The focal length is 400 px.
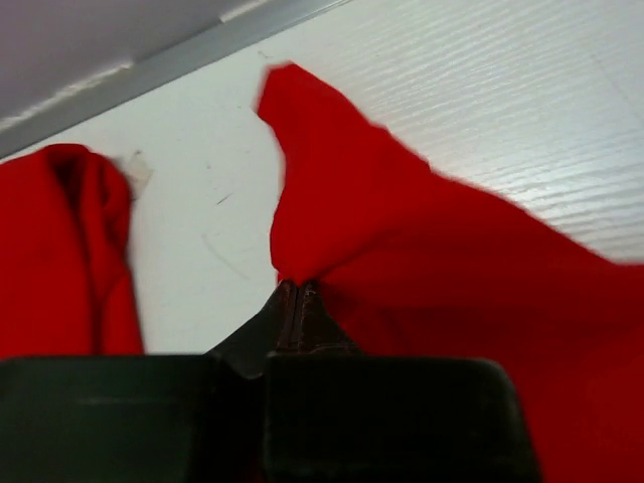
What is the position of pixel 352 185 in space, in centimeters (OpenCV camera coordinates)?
(1.7, -2.6, 17.1)

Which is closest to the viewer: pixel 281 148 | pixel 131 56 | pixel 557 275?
pixel 557 275

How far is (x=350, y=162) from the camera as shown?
175 millimetres

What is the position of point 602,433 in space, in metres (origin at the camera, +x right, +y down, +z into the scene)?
(0.107, 0.070, 0.145)

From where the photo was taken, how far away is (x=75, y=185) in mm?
226

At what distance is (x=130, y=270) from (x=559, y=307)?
0.23 meters

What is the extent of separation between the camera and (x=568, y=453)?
149 millimetres

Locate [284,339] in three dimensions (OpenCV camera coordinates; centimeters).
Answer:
(-0.7, 2.1, 8.9)

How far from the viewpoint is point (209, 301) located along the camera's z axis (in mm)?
223

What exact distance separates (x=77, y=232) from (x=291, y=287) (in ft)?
0.51

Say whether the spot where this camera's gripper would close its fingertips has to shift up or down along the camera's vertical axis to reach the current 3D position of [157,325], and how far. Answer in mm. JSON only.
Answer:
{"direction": "down", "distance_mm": 32}

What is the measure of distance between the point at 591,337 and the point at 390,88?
0.13 metres

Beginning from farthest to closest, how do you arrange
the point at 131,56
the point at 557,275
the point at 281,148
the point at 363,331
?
the point at 131,56 > the point at 281,148 > the point at 363,331 > the point at 557,275

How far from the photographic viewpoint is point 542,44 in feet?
0.53

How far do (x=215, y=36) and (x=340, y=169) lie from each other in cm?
12.4

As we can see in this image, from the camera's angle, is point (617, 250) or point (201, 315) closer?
point (617, 250)

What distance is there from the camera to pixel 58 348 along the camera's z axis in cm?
23.1

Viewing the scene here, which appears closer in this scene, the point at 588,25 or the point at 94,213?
the point at 588,25

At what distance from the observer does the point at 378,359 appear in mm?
35

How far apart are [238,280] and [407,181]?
104 mm

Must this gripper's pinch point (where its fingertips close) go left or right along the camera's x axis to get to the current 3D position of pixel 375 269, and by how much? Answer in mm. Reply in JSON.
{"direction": "right", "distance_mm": 31}

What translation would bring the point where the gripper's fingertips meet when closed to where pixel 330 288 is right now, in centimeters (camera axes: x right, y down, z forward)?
(1.2, 0.1, 1.7)

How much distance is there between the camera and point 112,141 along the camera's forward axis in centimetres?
25.5

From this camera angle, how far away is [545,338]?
151 millimetres

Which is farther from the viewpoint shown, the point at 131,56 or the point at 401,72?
the point at 131,56

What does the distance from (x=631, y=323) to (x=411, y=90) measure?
0.13m

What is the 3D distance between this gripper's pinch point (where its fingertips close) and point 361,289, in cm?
3.1
